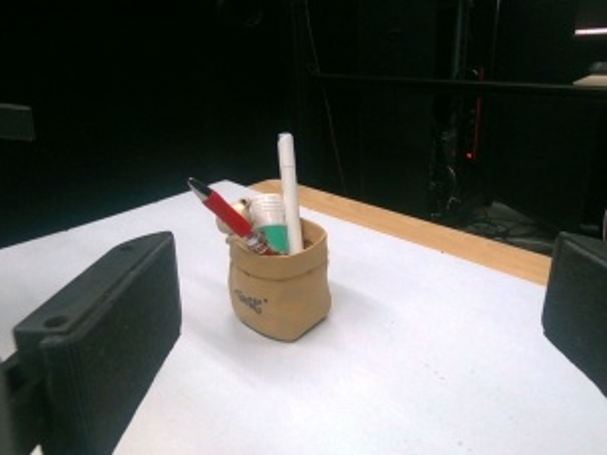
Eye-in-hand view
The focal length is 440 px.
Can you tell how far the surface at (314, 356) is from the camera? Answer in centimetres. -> 32.4 centimeters
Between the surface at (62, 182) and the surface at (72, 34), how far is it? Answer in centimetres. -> 37.3 centimeters
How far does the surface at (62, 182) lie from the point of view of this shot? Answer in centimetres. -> 114.7 centimeters
